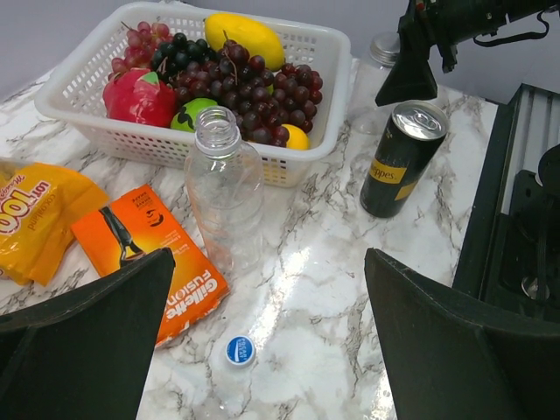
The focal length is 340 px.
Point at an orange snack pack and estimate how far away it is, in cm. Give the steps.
Position in the image: (44, 197)
Edge pixels: (47, 283), (55, 166)
Size in the image = √((55 − 47)² + (283 − 166)²) = 117 px
Physical size ≈ 13.1 cm
Distance from the camera = focal length × physical size ÷ size in the image = 340 × 13.1 ÷ 117 = 38.1 cm
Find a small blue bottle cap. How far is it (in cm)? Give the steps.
Position in the image: (240, 350)
Edge pixels: (226, 351), (255, 351)
Size in the image = 255 − 226 = 29 px
Physical size ≈ 2.8 cm
Distance from the camera = focal length × physical size ÷ size in the image = 340 × 2.8 ÷ 29 = 32.8 cm
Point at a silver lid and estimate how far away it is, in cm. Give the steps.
Position in the image: (418, 118)
Edge pixels: (396, 108), (446, 133)
Size in the image = √((446 − 396)² + (133 − 108)²) = 56 px
Physical size ≈ 5.4 cm
Distance from the camera = focal length × physical size ÷ size in the image = 340 × 5.4 ÷ 56 = 32.8 cm
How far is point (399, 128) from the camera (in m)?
0.33
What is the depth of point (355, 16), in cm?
63.3
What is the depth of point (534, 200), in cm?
43.7
